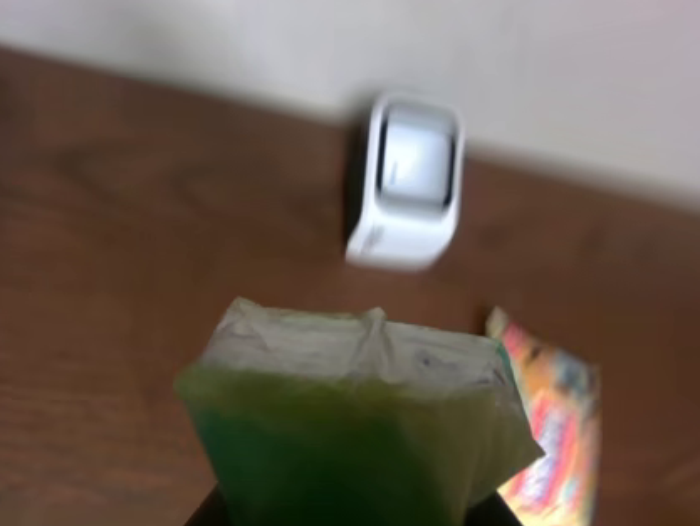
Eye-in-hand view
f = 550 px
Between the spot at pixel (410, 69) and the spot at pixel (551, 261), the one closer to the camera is the spot at pixel (410, 69).
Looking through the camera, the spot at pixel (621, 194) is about twenty-six inches away.
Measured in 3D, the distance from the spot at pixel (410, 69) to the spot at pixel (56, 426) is sixteen inches.
